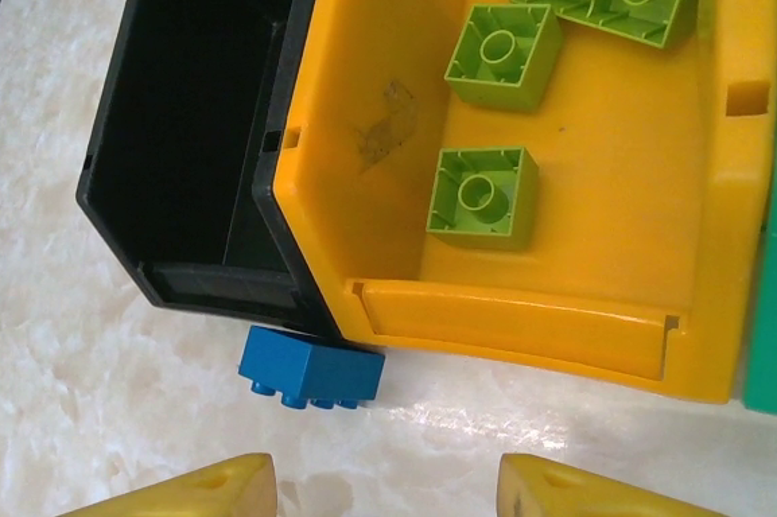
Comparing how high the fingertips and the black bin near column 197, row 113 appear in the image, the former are lower.
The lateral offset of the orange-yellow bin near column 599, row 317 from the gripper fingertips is 5.5 centimetres to the right.
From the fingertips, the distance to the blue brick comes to 9.4 centimetres.
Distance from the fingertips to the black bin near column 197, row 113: 22.7 centimetres.
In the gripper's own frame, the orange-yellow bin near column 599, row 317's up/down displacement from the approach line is 0.5 centimetres up.
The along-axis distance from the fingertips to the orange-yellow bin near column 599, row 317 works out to 4.9 centimetres.
